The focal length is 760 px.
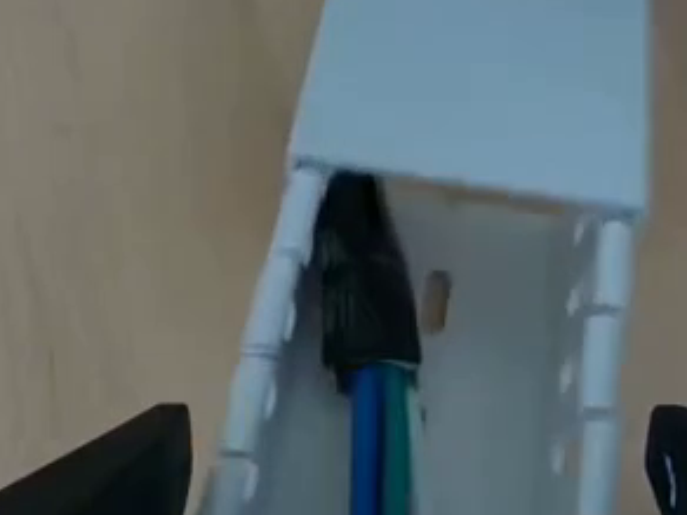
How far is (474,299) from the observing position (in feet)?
0.51

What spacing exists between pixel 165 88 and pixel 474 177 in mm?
92

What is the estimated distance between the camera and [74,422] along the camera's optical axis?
148mm

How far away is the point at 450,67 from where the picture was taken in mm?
121

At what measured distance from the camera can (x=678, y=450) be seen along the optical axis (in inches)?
3.82

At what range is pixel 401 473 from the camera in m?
0.13

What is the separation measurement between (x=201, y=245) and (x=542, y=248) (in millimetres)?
71

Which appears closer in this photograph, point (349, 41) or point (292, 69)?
point (349, 41)

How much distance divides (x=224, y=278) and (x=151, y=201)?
0.03 m

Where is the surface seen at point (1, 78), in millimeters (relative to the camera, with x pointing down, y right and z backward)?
(-41, -79, -179)

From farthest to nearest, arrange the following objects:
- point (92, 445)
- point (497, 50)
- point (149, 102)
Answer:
point (149, 102) → point (497, 50) → point (92, 445)

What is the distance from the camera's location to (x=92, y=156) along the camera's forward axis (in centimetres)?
17.1

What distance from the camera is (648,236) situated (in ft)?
0.52

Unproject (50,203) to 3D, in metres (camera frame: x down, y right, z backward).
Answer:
(-0.011, -0.063, -0.167)

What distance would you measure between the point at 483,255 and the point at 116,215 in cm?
7.8

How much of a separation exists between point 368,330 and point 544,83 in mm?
52

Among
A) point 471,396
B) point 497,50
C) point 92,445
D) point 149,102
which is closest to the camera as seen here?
point 92,445

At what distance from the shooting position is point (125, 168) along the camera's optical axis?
0.17m

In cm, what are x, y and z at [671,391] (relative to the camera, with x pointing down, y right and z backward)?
(2.6, 6.4, -14.6)

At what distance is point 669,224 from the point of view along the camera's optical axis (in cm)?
15.9

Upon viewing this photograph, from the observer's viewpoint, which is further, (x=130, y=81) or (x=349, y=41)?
(x=130, y=81)

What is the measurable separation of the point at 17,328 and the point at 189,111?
60 millimetres

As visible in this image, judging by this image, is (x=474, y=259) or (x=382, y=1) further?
(x=474, y=259)
